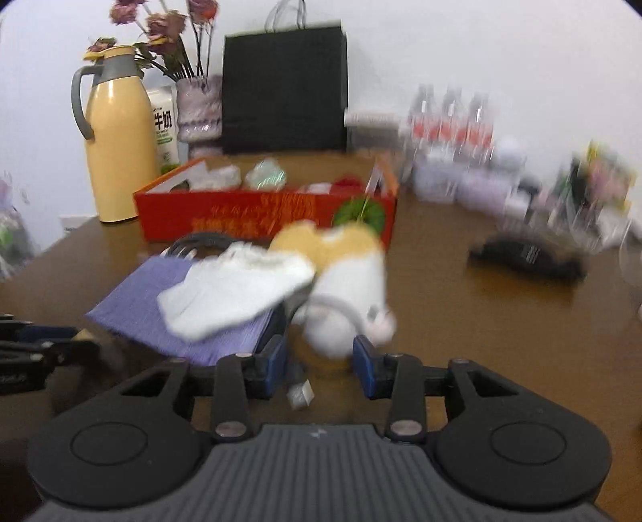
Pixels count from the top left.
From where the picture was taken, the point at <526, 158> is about 54 cm away.
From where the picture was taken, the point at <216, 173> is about 49 cm away.
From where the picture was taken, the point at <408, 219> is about 42 cm away.
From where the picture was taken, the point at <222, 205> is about 32 cm away.
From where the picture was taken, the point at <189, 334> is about 17 cm away.
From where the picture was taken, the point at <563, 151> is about 50 cm away.
